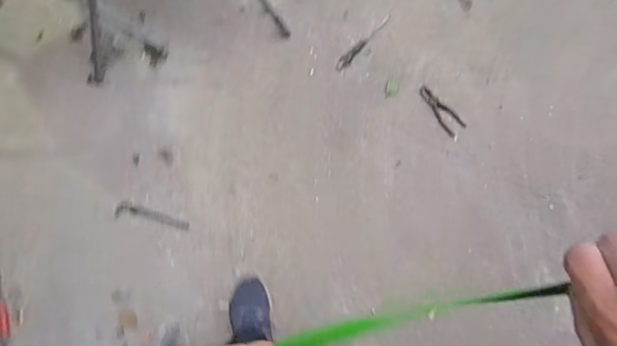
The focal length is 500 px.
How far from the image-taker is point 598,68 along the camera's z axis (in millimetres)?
1563

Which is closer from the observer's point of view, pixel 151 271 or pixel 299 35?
pixel 151 271

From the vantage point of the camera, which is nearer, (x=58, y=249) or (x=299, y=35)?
(x=58, y=249)

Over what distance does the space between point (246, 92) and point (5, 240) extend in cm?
81.8

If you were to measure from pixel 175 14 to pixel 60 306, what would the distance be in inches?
37.60

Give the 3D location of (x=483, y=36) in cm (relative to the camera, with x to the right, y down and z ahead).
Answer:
(55.7, -43.5, 159.0)

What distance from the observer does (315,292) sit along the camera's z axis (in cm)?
137.3

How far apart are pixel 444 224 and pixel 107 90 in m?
1.100

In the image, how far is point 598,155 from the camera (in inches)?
60.20

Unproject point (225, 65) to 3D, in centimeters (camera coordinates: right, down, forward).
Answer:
(-26.2, -34.1, 156.5)

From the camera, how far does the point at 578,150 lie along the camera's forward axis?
1549mm

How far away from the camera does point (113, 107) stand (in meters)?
1.533

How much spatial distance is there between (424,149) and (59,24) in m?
1.222

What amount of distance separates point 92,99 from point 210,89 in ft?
1.198

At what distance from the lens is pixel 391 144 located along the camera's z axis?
1.488 meters

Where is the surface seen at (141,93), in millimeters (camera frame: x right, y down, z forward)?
(-519, -247, 1542)

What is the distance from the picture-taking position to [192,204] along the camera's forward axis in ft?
4.751

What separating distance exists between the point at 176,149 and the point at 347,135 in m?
0.519

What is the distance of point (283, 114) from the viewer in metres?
1.528

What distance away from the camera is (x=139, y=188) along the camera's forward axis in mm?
1470

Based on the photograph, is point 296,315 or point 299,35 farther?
point 299,35
